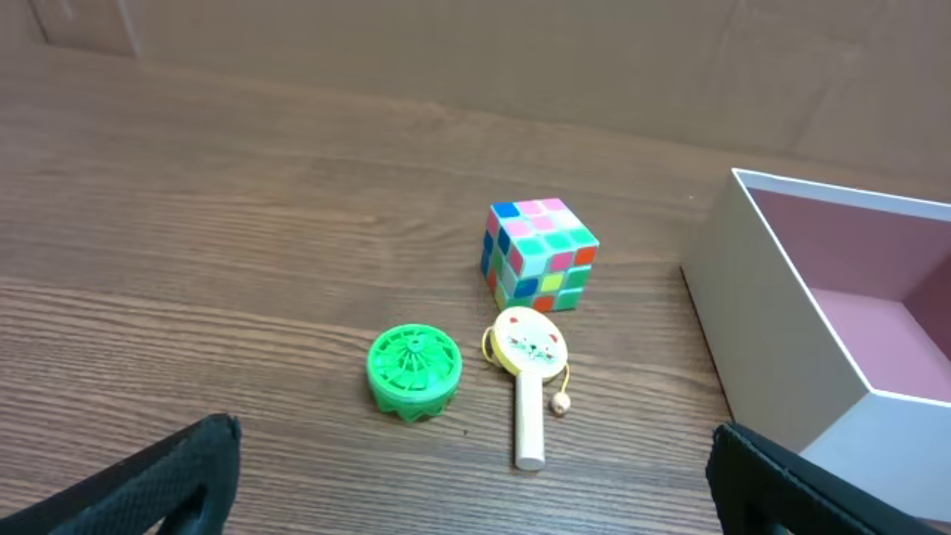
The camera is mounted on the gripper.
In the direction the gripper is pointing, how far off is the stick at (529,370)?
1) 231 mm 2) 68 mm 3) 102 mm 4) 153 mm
4) 153 mm
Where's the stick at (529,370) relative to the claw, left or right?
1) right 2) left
1) right
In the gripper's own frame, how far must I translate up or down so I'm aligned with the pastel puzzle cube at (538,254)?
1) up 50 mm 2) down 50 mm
2) down 50 mm
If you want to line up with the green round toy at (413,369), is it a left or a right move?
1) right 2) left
2) left
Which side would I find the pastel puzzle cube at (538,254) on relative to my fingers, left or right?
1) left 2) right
2) right
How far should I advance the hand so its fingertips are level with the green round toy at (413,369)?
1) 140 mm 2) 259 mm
1) 140 mm
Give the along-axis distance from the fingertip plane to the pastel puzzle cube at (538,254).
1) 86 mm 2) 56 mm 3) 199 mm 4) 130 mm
3) 199 mm
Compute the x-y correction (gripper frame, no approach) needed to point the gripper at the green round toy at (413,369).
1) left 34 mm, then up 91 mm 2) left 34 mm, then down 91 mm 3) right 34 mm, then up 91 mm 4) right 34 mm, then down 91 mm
2) left 34 mm, then down 91 mm
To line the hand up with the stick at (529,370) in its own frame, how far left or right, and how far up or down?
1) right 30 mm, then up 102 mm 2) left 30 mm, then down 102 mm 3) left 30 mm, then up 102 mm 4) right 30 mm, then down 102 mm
4) right 30 mm, then down 102 mm
